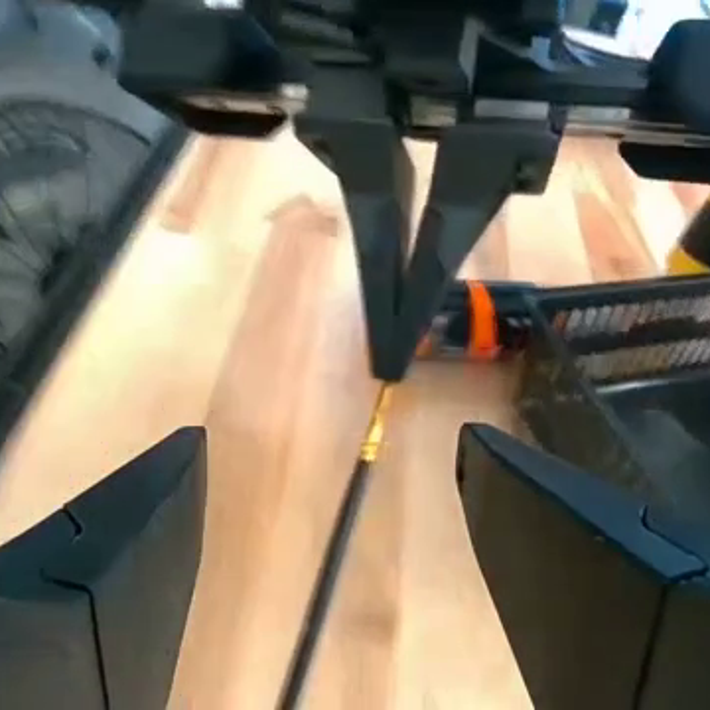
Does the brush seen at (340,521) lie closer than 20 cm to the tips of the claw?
yes
